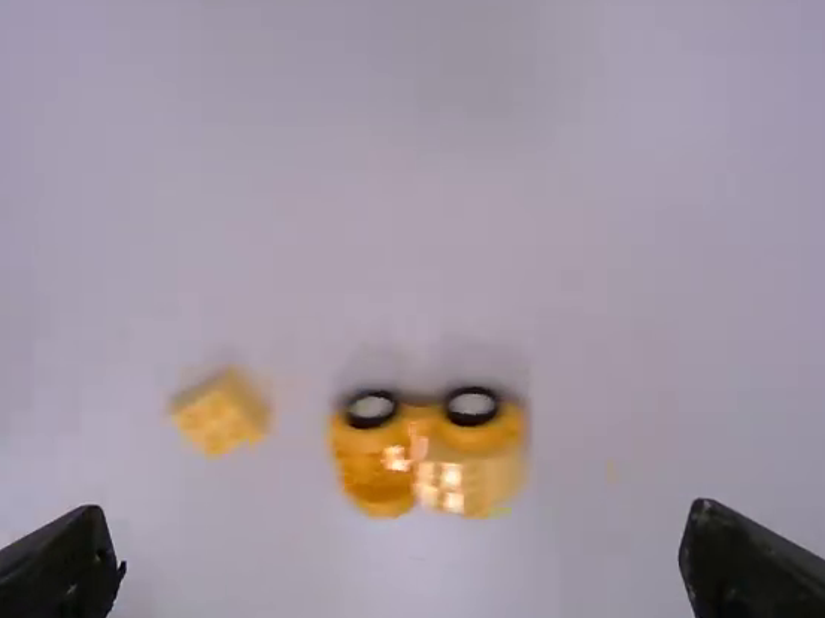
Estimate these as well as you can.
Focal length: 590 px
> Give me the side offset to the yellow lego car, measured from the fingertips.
right 2.2 cm
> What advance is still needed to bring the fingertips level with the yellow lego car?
14.1 cm
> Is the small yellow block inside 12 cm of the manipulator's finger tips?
no
